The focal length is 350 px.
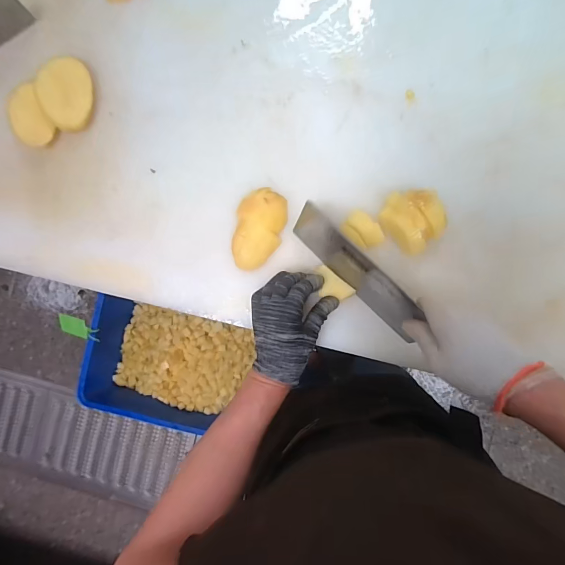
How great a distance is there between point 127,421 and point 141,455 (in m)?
0.14

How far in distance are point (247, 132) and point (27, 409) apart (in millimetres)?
1726

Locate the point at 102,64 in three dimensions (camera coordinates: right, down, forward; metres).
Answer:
(-0.249, -0.300, 0.487)

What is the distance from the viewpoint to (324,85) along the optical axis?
475mm

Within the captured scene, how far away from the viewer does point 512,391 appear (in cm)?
31.0

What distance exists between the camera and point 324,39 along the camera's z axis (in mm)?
481

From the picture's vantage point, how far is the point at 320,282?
0.42 meters

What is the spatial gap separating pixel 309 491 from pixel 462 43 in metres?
0.56

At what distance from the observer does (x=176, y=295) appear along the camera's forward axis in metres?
0.47

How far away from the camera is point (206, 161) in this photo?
481 mm

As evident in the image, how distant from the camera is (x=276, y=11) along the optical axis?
486mm

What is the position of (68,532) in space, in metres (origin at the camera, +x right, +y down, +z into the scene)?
(-1.012, 1.184, 1.669)

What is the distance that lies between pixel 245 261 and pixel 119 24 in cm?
37.9

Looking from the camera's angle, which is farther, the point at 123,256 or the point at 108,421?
the point at 108,421

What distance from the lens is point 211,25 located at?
487 mm

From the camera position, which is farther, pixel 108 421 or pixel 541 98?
pixel 108 421

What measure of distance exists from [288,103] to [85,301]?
146.1 cm

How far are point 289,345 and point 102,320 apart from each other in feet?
3.18

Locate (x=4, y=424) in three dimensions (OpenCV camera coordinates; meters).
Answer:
(-1.277, 0.653, 1.620)

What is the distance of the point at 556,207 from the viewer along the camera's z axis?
17.82 inches
